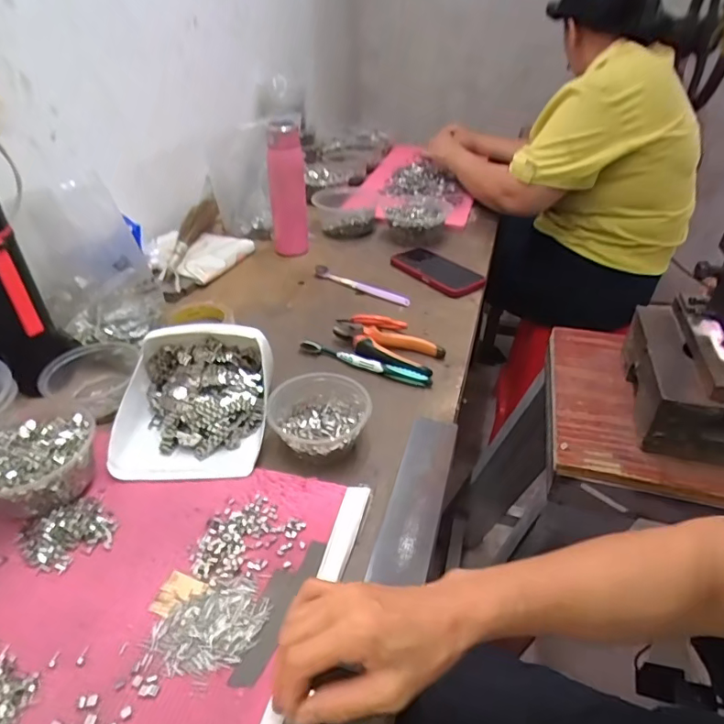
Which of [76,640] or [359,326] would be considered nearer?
[76,640]

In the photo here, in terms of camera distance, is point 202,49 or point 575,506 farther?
point 202,49

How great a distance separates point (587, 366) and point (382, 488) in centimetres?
39.0

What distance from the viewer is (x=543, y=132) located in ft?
3.24

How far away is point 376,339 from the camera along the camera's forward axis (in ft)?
2.24

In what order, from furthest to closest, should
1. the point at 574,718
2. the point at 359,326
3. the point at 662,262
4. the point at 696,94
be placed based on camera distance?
1. the point at 696,94
2. the point at 662,262
3. the point at 359,326
4. the point at 574,718

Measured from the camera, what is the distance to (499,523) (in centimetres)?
115.1

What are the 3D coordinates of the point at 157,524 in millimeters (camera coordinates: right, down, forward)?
(-186, 147, 464)

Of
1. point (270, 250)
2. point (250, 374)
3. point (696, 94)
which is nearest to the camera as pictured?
point (250, 374)

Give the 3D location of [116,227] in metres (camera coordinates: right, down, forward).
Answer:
(-0.300, -0.164, 0.626)

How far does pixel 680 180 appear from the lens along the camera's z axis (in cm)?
104.4

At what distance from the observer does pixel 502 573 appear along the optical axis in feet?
1.19

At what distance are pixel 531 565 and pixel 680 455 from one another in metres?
0.32

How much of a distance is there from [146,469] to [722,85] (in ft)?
5.46

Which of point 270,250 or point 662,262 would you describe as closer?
point 270,250

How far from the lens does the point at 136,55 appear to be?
0.93 meters

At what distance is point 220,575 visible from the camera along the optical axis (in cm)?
41.9

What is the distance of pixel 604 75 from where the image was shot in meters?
1.10

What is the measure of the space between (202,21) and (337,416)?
92.1cm

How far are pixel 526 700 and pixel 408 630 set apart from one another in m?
0.25

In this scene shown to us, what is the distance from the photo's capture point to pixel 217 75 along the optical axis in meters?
1.09

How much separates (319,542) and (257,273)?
53.5 centimetres

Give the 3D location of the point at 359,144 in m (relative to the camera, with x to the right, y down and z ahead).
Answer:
(-0.006, -0.615, 1.446)
